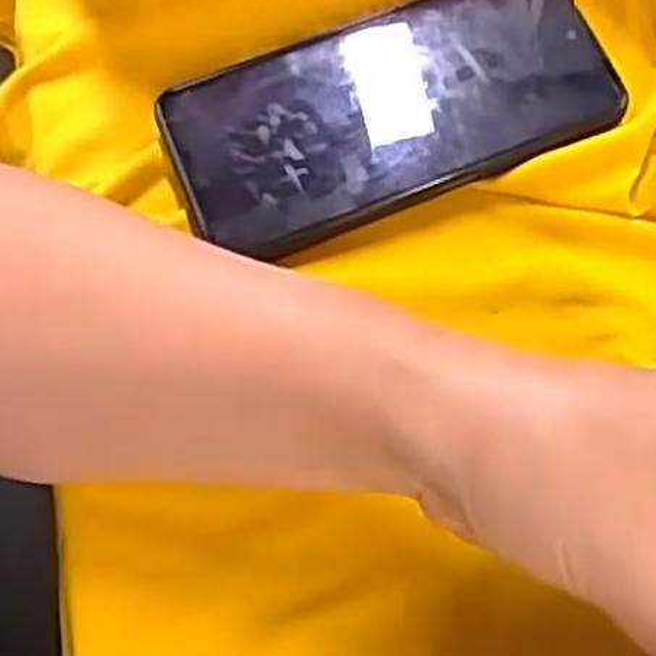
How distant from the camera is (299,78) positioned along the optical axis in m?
0.35

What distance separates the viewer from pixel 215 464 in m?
0.26

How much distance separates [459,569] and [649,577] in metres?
0.09

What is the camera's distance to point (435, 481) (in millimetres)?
226

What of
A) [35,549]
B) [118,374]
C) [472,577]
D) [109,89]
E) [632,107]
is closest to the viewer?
[118,374]

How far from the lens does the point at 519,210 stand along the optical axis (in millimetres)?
333

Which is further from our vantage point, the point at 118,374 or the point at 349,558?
the point at 349,558

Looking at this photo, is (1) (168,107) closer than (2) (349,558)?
No

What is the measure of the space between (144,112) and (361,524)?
0.18m

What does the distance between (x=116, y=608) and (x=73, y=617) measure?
0.01 m

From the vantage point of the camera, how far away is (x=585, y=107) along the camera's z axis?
33.1cm

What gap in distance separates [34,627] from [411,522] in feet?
0.97

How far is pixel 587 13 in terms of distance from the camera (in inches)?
14.18

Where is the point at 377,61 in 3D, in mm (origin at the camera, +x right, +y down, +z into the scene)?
(25, -133, 463)

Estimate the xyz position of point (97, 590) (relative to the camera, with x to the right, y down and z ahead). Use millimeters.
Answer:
(-70, 80, 290)

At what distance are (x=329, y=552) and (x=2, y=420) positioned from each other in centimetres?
10.2

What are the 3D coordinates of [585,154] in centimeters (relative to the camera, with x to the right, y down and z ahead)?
(9.3, -6.2, 32.7)

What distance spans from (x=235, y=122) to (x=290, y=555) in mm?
156

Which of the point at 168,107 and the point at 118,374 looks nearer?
the point at 118,374

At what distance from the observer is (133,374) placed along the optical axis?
0.803 ft

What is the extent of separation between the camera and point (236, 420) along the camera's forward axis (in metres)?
0.24

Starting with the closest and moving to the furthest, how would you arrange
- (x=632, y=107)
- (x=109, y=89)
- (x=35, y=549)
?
(x=632, y=107)
(x=109, y=89)
(x=35, y=549)

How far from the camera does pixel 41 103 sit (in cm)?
36.7
